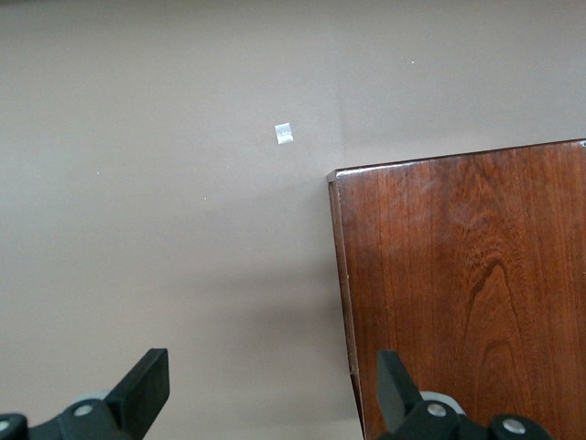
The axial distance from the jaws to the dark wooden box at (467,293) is 8.1 inches.
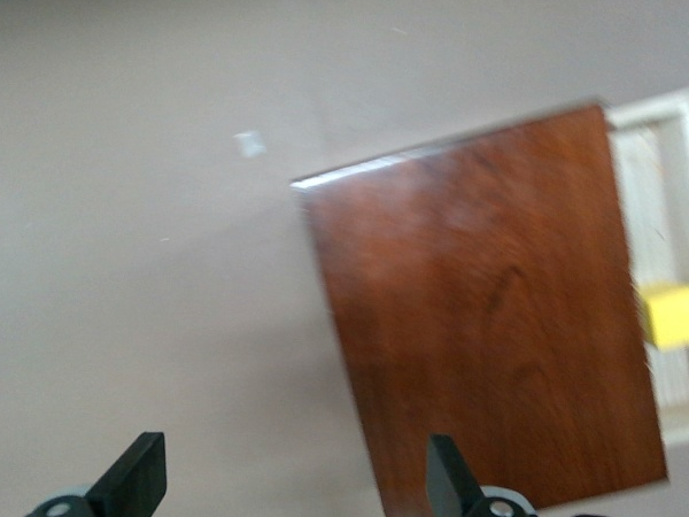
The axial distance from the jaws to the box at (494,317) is 8.4 inches.
